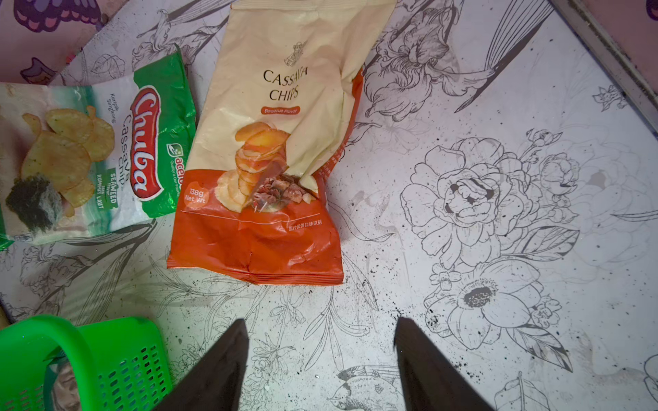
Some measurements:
### Assuming x increases rightward, does the red logo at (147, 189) have a smaller x-coordinate than the image's centre pixel?
1: yes
2: no
1

### If I widen the canvas only on the side opposite where the red logo lies relative to the gripper, do I extend the left or right edge?
1: right
2: left
1

